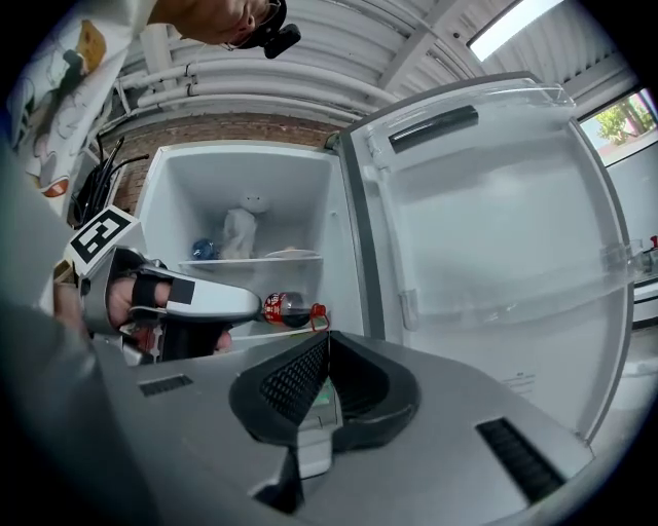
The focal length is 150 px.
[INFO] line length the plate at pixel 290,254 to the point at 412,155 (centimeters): 34.5
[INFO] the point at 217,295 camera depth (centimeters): 11.1
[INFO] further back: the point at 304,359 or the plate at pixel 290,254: plate at pixel 290,254
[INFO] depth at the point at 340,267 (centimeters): 35.2
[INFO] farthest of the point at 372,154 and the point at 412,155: point at 372,154
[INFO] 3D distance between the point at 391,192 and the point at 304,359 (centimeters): 23.1
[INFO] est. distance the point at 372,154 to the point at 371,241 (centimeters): 14.6
